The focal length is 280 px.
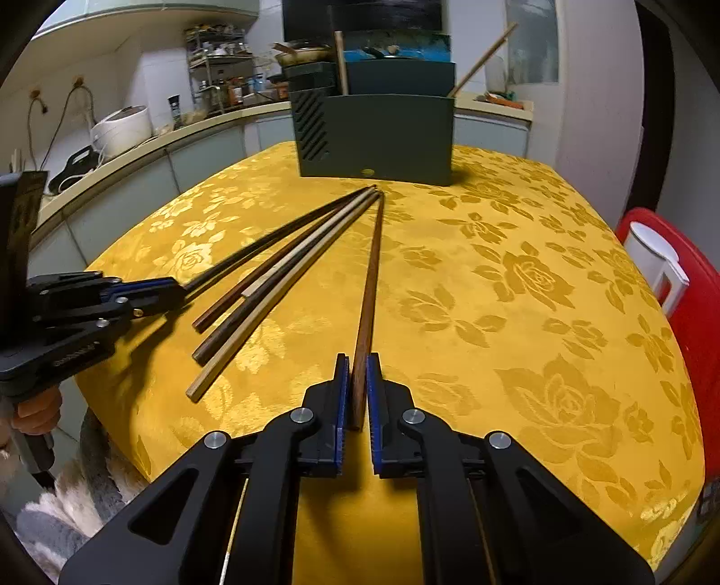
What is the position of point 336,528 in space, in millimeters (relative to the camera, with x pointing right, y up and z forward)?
(-8, -87, 77)

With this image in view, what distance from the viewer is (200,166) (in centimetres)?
85.6

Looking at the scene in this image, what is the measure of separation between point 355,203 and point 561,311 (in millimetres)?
207

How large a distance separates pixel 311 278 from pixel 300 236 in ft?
0.177

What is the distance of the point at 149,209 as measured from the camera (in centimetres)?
67.9

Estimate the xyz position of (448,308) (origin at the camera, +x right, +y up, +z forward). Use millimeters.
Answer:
(55, -7, 161)

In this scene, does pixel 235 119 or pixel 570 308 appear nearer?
pixel 570 308

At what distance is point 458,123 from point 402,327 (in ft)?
3.221

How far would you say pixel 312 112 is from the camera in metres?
0.294

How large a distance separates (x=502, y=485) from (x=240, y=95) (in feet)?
5.619

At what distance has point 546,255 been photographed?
0.198 m

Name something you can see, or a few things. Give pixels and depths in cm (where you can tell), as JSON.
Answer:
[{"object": "kitchen counter", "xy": [135, 153]}, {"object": "reddish-brown chopstick", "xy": [370, 288], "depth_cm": 17.4}]

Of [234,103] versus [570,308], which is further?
[234,103]

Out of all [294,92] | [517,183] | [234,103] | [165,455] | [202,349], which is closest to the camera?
[165,455]

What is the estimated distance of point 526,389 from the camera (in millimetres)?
115

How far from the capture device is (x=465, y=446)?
65mm

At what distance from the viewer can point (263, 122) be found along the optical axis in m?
0.982

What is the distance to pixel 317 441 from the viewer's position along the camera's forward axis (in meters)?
0.068
